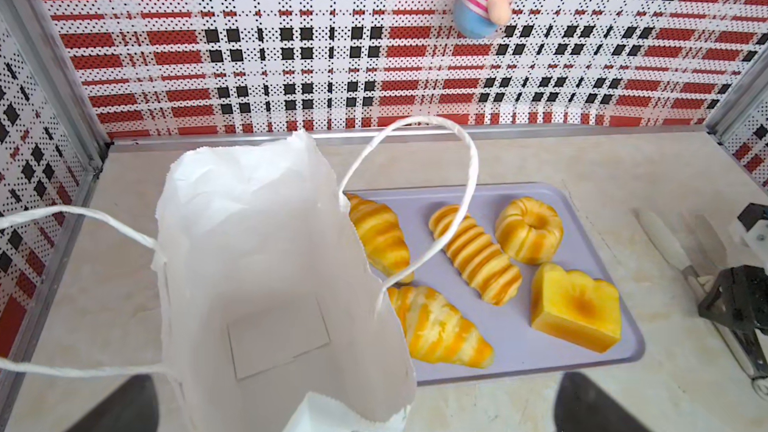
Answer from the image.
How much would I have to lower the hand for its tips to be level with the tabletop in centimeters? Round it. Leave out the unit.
39
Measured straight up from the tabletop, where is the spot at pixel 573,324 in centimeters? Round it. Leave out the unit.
4
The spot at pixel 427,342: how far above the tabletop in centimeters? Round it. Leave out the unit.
4
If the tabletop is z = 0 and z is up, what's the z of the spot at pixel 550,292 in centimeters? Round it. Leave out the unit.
5
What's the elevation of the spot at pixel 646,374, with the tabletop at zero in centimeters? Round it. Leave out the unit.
0
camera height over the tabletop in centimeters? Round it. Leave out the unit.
49
